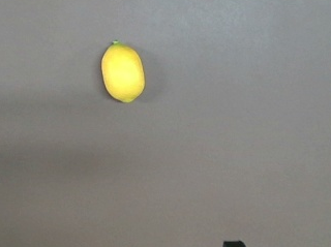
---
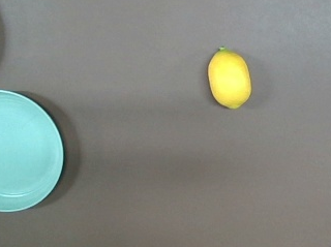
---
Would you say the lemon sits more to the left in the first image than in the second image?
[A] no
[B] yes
[B] yes
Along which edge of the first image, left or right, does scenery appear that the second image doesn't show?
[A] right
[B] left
[A] right
